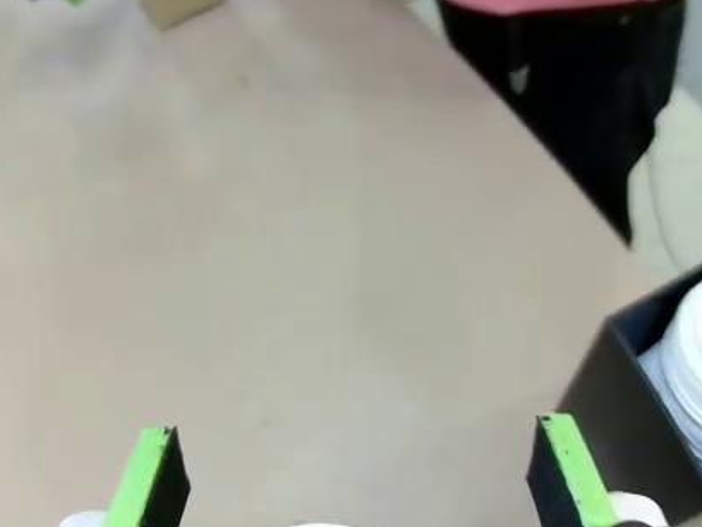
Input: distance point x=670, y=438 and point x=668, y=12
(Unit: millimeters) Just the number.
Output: 444
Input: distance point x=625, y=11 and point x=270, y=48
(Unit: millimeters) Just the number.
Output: 365
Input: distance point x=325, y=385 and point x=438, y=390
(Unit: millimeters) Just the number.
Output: 80
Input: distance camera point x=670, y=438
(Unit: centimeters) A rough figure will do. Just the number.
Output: 26
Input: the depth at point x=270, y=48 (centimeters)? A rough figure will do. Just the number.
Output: 64
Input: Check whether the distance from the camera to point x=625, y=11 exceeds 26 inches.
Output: no
